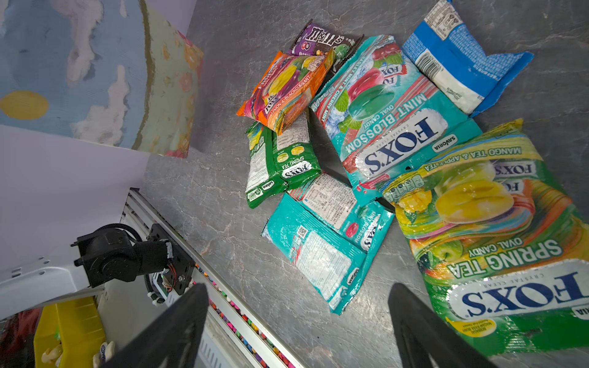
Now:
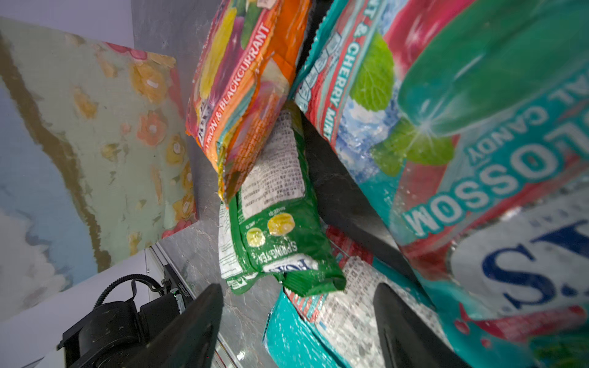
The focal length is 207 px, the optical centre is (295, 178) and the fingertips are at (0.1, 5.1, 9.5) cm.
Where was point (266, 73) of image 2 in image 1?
[305, 91]
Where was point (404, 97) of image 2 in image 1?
[350, 108]
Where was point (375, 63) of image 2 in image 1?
[343, 97]
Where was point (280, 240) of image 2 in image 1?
[296, 156]
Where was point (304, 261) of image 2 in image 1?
[305, 165]
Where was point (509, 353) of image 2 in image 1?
[370, 193]
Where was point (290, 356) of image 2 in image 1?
[284, 223]
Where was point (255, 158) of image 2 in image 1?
[291, 123]
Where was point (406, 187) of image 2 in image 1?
[347, 136]
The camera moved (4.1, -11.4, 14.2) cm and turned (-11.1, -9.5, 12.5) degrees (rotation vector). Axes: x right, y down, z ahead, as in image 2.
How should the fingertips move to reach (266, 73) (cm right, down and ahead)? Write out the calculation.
In image 1: (305, 91)
Lens distortion: small, but non-square pixels can throw off triangulation
Depth by eye ≈ 10.1 cm
Right of the camera ≈ -1.4 cm
Down from the camera ≈ -4.8 cm
Offset = (right, down, depth) - fingertips = (-1.4, -4.8, 10.1) - (0.1, 5.1, 9.5) = (-1.5, -9.9, 0.6) cm
Between the fingers? no
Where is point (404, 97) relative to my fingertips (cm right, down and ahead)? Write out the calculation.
In image 1: (350, 108)
Lens distortion: small, but non-square pixels can throw off triangulation
Depth by eye ≈ 7.7 cm
Right of the camera ≈ 4.1 cm
Down from the camera ≈ -2.8 cm
Offset = (right, down, depth) - fingertips = (4.1, -2.8, 7.7) - (0.1, 5.1, 9.5) = (4.0, -7.9, -1.8) cm
Between the fingers? no
